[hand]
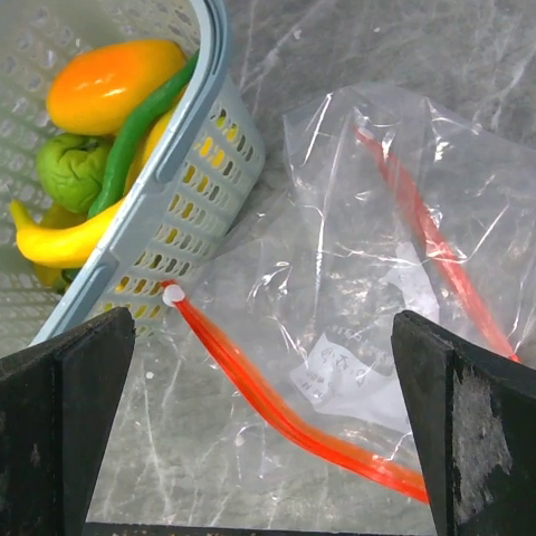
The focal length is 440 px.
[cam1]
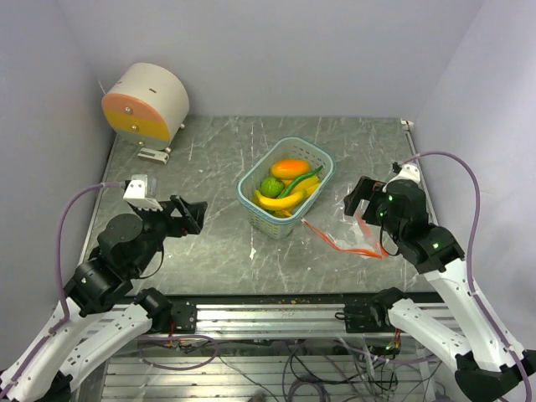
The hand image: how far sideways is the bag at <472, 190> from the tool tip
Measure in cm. right 16.1
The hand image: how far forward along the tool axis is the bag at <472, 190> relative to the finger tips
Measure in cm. 19.4
